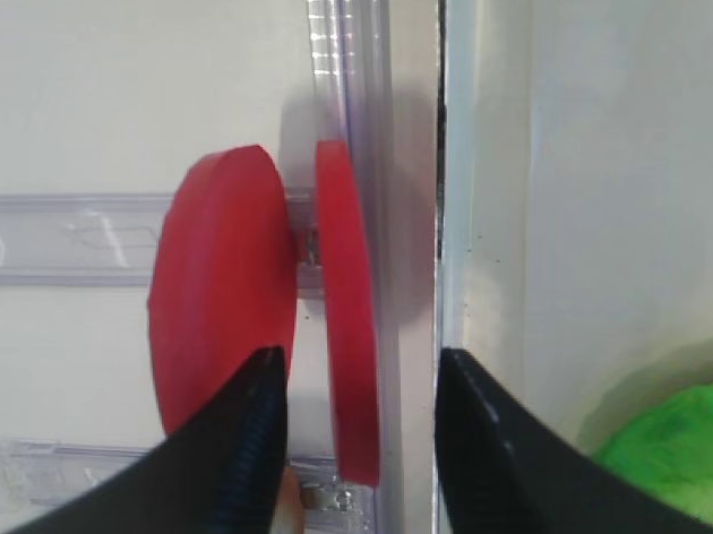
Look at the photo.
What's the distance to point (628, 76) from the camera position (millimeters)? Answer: 149 millimeters.
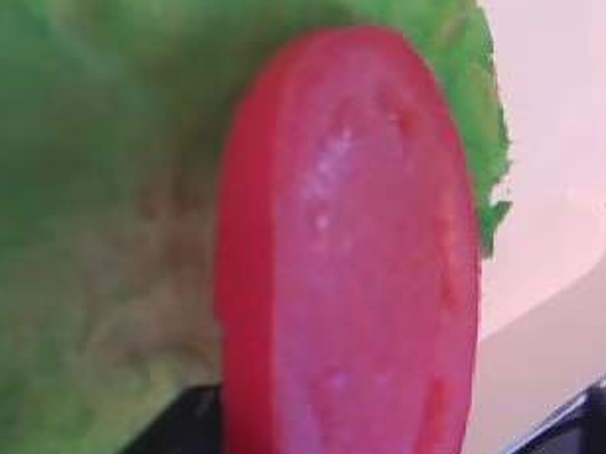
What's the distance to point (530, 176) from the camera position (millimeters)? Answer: 233 millimeters.
